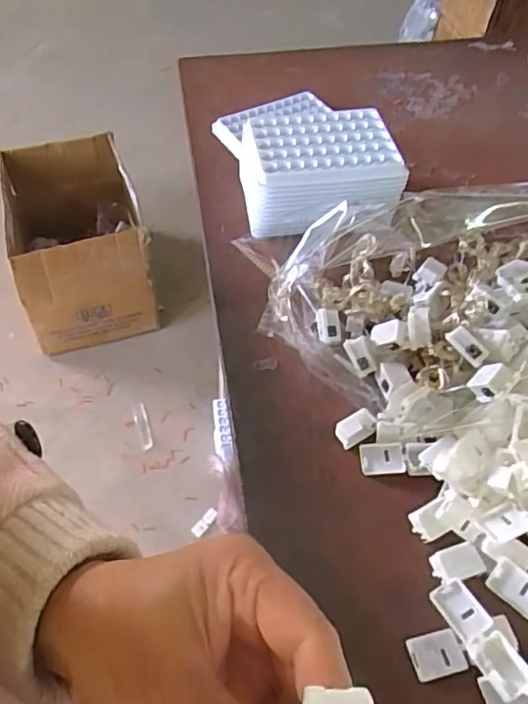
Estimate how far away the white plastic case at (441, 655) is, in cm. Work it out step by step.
Edges: (411, 663), (463, 647)
Real size ≈ 2.9 cm
Apparent size = √((463 − 411)² + (663 − 647)²) = 54 px
Focal length ≈ 570 px
Depth = focal length × real size ÷ apparent size = 570 × 2.9 ÷ 54 = 30.6 cm
